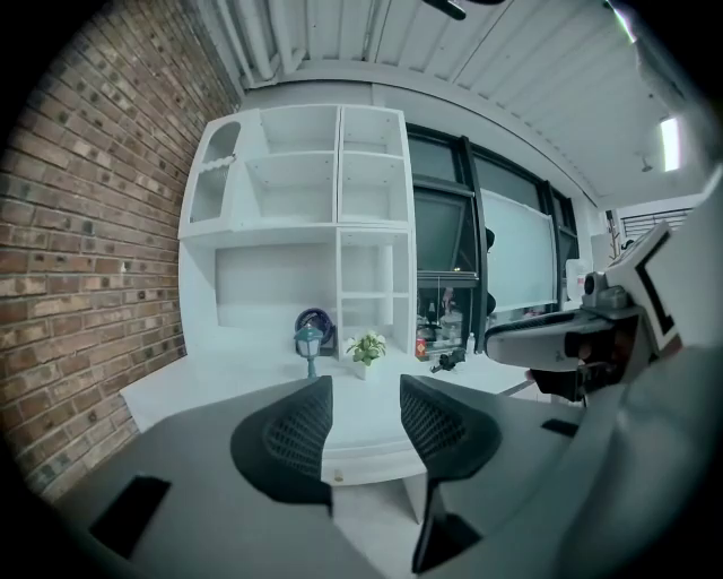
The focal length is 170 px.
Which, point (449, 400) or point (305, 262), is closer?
point (449, 400)

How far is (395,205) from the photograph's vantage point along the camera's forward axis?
0.748m

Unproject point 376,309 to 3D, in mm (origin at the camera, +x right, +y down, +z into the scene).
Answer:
(76, 99, 933)

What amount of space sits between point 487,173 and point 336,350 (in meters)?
2.298

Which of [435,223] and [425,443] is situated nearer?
[425,443]

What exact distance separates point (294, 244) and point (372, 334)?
647mm

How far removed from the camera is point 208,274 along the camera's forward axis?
0.713 meters

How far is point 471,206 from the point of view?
1328 mm

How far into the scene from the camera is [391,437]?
0.279 meters

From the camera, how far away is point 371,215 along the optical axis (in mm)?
851

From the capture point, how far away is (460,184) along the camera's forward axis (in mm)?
1295

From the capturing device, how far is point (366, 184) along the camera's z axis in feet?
2.681

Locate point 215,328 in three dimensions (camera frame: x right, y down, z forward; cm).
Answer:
(-80.3, 20.3, 75.0)

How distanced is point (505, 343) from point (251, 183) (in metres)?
0.975

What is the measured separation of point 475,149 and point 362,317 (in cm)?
216.1

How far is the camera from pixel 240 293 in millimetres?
833

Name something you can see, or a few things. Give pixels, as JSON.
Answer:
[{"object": "drawer", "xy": [368, 461]}]

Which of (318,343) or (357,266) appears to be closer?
(318,343)
